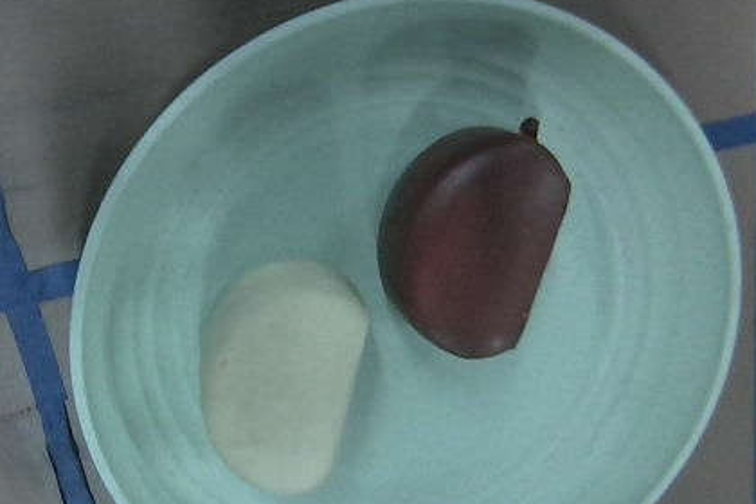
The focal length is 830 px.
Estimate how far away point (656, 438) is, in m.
0.270
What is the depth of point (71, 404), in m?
0.262
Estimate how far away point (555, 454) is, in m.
0.282
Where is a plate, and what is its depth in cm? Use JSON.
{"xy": [488, 474], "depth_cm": 28.3}
